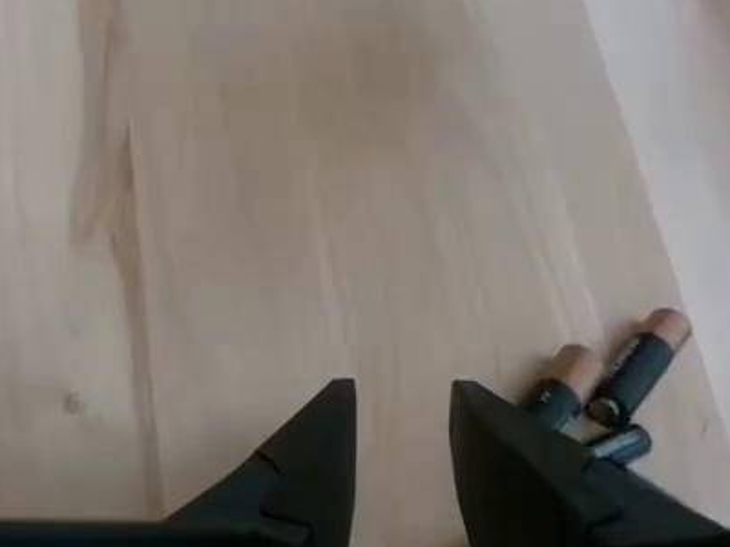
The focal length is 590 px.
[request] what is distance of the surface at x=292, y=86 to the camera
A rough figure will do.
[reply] 16 centimeters, roughly.
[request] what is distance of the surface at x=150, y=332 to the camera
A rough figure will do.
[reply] 12 centimeters, roughly.
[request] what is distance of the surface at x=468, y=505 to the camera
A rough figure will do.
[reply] 9 centimeters, roughly.
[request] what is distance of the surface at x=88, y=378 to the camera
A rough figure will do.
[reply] 11 centimeters, roughly.
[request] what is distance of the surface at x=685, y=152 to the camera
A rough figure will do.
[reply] 25 centimeters, roughly.
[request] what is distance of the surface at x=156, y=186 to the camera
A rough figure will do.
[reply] 13 centimeters, roughly.
